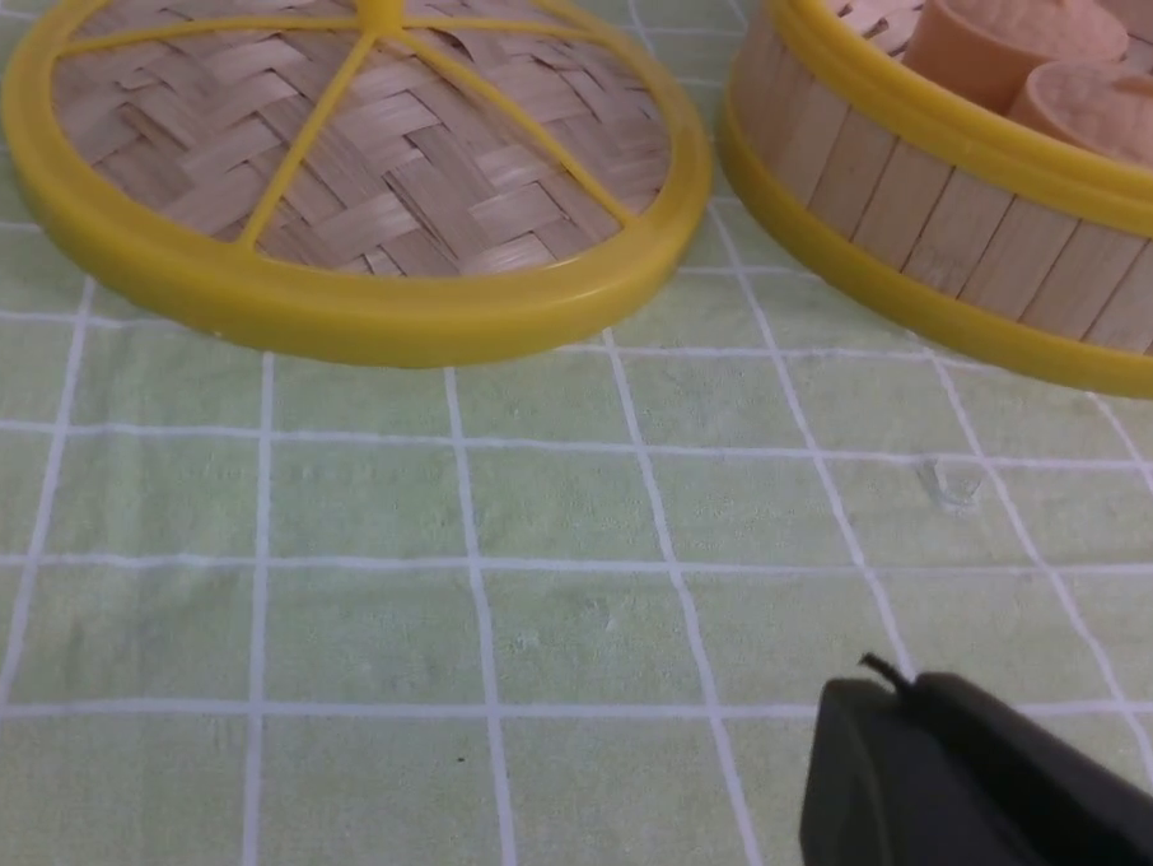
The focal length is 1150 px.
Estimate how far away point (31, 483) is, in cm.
25.9
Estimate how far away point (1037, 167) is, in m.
0.301
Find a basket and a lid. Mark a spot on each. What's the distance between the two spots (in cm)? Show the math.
Basket: pixel (1058, 259), depth: about 31.7 cm
Lid: pixel (430, 195), depth: about 32.7 cm
Gap across the image: about 17.3 cm
Depth gap = 32.7 - 31.7 = 1.0 cm
Total distance = sqrt(gap across the image^2 + depth gap^2) = sqrt(17.3^2 + 1.0^2) = 17.3 cm
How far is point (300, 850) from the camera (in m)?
0.209
